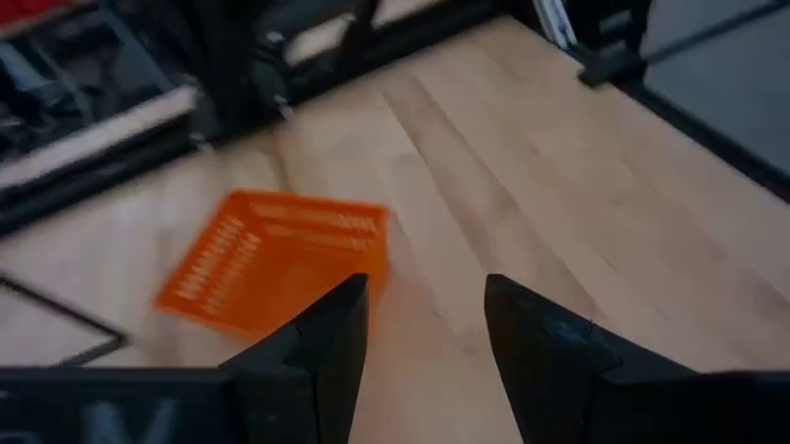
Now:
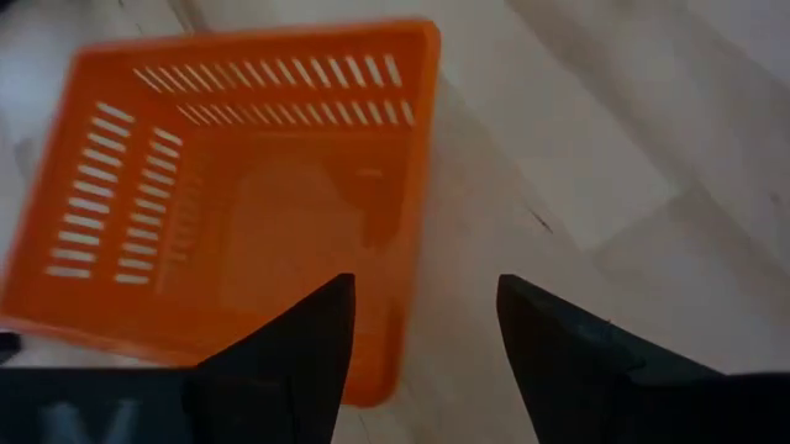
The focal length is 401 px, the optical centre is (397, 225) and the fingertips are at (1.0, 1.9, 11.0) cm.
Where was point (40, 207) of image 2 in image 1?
[187, 259]
